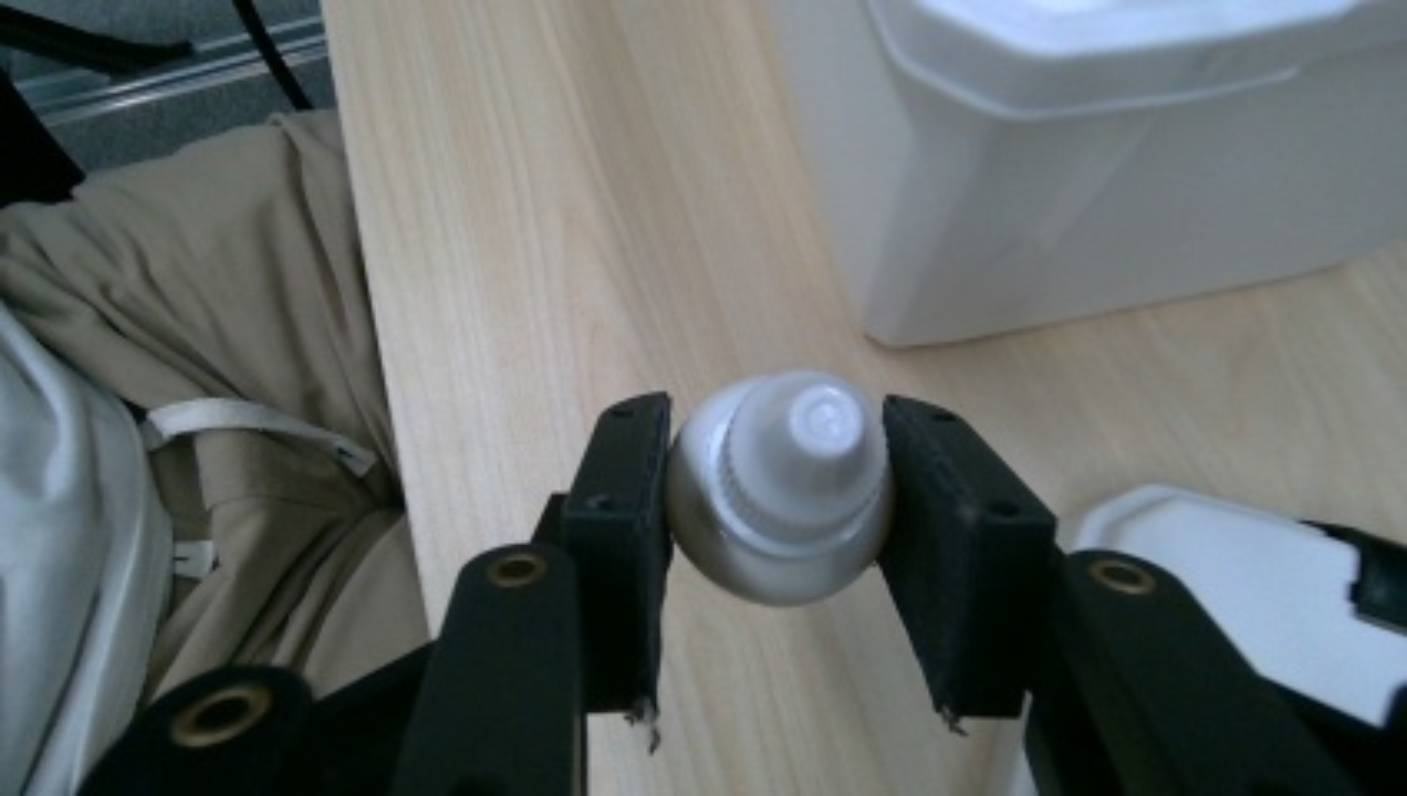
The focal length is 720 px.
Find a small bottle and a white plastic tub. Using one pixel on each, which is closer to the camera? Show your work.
Small bottle: at (778, 492), depth ~ 8.2 cm
White plastic tub: at (1086, 157), depth ~ 12.5 cm
Depths: 8.2 < 12.5
Closer: small bottle
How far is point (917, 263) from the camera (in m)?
0.16
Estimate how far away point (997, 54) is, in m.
0.10
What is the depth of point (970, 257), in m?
0.16
